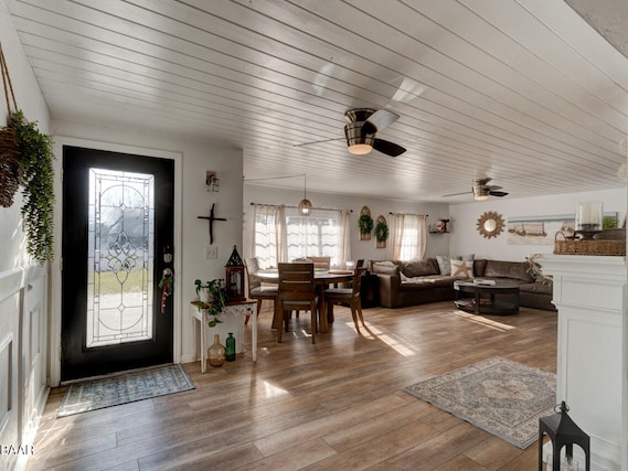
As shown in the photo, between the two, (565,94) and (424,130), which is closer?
(565,94)

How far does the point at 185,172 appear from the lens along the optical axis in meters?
3.38

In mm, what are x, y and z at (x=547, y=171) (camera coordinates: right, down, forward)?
(3318, -910, 4847)

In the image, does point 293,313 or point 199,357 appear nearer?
point 199,357

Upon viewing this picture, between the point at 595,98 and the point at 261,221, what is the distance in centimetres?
499

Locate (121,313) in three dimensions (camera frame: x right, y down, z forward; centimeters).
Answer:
(-183, 75, 307)

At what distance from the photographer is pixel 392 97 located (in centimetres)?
243

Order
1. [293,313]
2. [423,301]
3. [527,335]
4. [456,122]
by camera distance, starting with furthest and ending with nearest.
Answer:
[423,301] > [293,313] > [527,335] > [456,122]

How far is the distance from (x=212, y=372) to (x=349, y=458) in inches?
66.6

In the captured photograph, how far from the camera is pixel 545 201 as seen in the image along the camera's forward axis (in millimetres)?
7323

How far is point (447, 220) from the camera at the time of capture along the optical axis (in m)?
9.05

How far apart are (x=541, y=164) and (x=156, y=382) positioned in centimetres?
514

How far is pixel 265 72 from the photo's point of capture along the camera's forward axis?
80.3 inches

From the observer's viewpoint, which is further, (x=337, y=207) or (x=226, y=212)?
(x=337, y=207)

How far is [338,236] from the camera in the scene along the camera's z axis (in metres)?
7.29

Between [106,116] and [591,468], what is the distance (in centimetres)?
401

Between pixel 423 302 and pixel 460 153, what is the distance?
12.3ft

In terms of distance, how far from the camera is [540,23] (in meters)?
1.61

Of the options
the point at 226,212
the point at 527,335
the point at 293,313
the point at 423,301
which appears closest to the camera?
the point at 226,212

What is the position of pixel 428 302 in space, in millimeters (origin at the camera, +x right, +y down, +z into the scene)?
(2348, 1386, 6901)

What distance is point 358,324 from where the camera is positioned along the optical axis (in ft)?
15.9

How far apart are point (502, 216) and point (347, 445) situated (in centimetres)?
754

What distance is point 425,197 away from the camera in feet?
25.9
